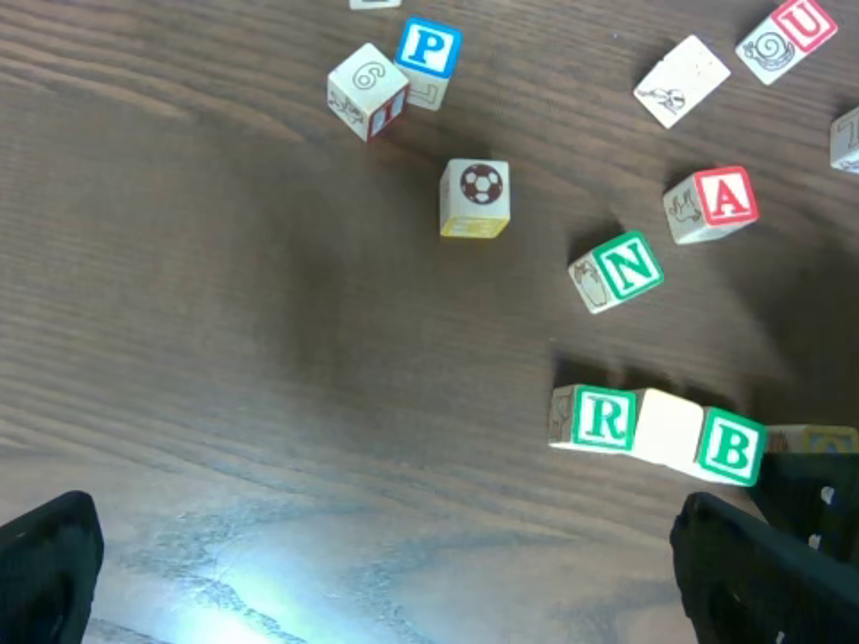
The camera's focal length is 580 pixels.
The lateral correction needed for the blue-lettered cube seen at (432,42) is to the right.
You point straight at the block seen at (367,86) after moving 0.7 centimeters left and 5.1 centimeters up.
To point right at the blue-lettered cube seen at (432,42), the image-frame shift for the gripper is up.
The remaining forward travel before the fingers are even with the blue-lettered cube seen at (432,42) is 25.9 centimeters.
